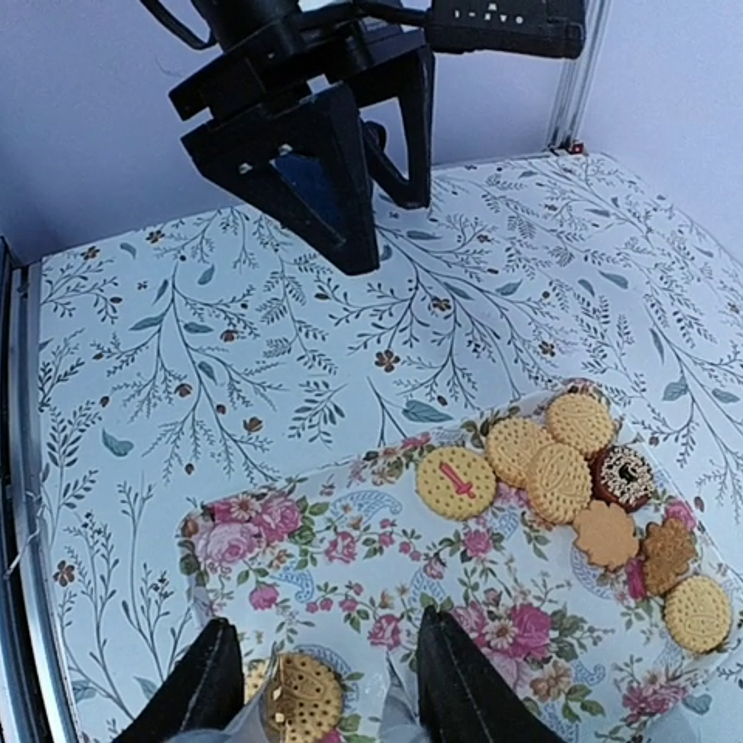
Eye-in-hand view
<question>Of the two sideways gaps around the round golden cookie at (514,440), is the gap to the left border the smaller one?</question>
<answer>no</answer>
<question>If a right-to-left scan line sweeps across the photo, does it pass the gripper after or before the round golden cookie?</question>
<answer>after</answer>
